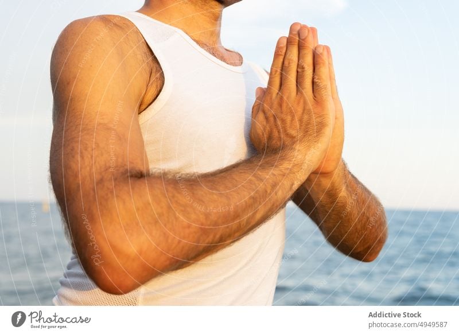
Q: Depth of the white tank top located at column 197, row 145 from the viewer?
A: 117.9 cm
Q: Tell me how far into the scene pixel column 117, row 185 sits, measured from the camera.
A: 99.4 cm
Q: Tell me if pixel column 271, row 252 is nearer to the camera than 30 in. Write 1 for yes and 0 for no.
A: 0
